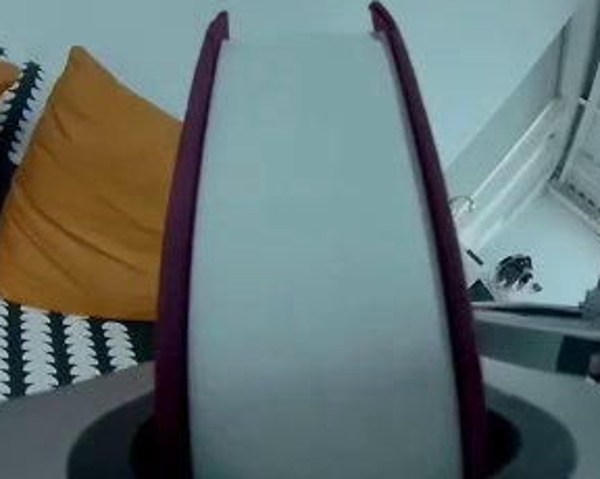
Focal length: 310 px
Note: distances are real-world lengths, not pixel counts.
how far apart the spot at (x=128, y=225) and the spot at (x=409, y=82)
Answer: It's about 0.470 metres.
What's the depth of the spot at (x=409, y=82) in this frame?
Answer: Estimated at 0.086 metres.
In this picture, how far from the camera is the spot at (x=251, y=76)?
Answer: That's 0.090 metres.
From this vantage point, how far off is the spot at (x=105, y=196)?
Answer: Roughly 0.409 metres.
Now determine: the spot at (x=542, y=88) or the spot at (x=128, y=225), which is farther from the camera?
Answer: The spot at (x=542, y=88) is further.
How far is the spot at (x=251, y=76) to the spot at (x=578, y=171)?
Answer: 5.524 metres
